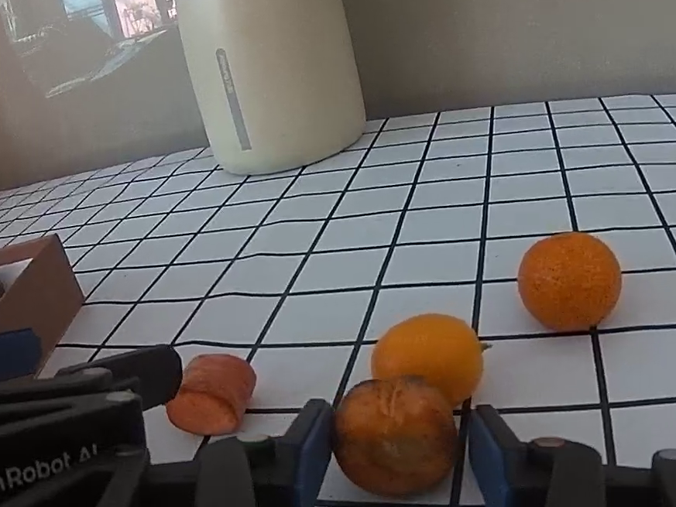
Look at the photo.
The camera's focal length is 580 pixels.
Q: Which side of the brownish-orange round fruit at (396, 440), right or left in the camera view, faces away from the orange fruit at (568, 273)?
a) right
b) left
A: b
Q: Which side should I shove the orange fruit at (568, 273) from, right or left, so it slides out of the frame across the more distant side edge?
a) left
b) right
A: b
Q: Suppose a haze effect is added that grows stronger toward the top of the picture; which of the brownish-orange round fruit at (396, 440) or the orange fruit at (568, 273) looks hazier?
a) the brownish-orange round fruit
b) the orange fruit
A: b
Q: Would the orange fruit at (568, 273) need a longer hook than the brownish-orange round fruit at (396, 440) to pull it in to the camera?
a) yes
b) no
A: a
